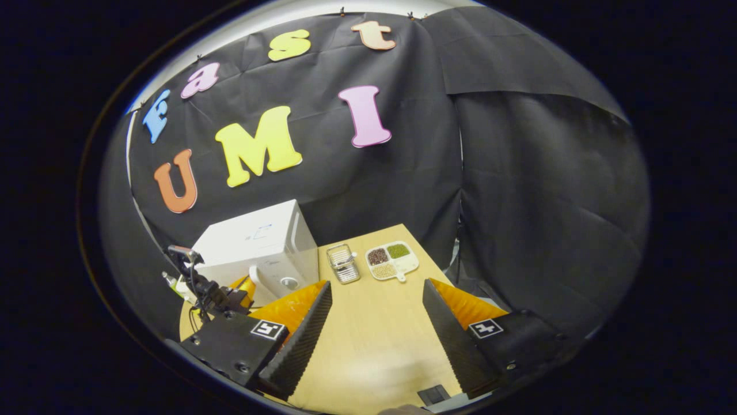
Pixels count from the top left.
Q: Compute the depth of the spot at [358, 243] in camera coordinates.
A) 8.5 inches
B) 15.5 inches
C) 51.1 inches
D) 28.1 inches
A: D
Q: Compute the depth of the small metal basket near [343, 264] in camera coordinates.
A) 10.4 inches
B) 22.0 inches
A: B
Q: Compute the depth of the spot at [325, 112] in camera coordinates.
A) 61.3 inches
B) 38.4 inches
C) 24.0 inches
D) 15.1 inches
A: C
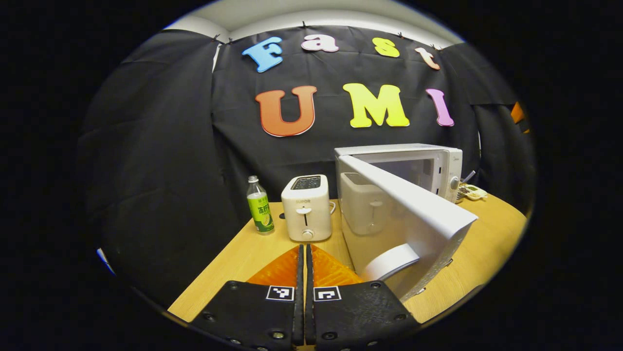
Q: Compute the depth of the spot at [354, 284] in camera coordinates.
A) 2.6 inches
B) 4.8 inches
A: A
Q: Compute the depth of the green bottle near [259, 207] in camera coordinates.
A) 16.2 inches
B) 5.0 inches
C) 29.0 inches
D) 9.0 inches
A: A
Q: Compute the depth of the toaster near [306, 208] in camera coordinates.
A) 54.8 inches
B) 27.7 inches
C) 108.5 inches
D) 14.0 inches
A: D
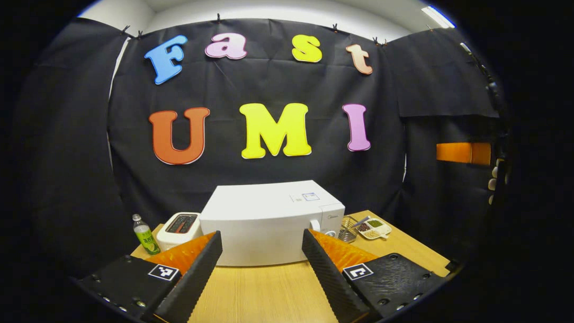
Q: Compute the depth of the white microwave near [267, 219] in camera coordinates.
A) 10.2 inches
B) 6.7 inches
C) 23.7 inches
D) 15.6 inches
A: D
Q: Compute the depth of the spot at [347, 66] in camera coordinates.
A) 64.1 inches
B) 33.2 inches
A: B
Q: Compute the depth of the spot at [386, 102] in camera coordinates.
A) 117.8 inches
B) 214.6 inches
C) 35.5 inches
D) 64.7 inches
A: C
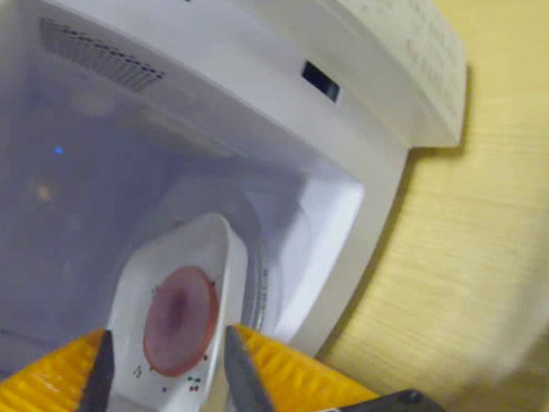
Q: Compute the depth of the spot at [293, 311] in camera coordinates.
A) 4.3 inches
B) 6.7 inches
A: B
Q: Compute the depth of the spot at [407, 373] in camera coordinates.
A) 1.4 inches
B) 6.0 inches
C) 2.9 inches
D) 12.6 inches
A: B
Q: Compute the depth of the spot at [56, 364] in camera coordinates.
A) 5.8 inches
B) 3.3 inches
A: B
